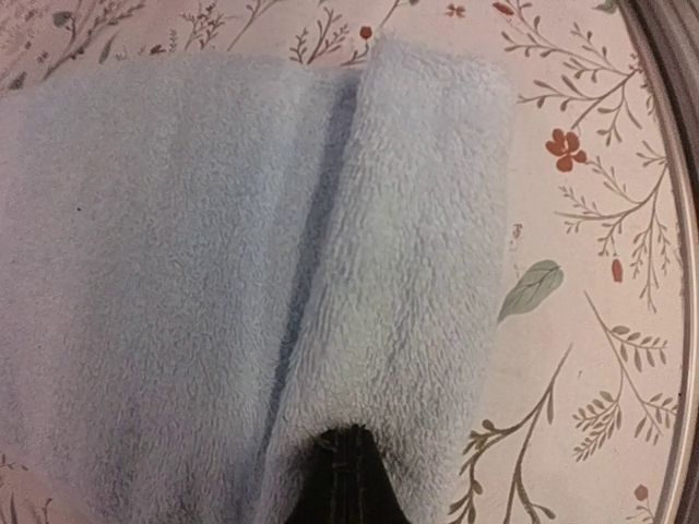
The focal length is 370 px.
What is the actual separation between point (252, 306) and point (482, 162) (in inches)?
2.97

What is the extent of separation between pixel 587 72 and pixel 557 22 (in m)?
0.033

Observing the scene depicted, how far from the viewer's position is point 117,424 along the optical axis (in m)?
0.094

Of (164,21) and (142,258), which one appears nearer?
(142,258)

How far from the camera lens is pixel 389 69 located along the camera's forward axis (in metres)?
0.100

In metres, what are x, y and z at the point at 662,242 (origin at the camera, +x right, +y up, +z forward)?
(0.126, 0.005, 0.111)

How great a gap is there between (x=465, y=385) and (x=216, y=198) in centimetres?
9.0

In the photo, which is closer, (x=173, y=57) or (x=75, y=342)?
(x=75, y=342)

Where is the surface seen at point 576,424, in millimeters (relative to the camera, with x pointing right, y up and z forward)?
(77, -56, 99)

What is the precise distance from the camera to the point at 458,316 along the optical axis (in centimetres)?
9.4

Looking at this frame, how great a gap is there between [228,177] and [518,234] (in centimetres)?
9.5

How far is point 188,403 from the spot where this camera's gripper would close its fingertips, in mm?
47

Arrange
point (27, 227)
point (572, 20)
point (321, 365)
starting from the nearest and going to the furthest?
point (321, 365)
point (27, 227)
point (572, 20)

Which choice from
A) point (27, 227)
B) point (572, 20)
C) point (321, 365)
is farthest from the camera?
point (572, 20)

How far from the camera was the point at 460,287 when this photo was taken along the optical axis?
0.094 metres

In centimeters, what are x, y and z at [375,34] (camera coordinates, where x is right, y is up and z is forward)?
(1.2, 9.3, 13.7)

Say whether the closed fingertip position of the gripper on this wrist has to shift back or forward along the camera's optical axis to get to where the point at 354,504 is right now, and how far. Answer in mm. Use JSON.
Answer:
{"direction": "back", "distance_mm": 33}

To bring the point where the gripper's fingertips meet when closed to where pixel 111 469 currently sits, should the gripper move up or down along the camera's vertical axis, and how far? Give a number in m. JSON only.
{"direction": "down", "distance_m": 0.017}

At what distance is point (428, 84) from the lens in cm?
9.9

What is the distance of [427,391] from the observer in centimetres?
9.0

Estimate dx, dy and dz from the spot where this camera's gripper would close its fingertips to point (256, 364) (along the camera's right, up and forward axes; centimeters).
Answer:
(-2.5, 2.2, 0.4)

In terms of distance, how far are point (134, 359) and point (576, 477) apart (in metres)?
0.150

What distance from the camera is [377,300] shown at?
92mm

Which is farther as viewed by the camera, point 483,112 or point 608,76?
point 608,76

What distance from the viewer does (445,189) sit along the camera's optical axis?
9.5 cm

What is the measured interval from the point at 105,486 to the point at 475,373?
0.405 ft

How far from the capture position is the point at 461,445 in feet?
0.297
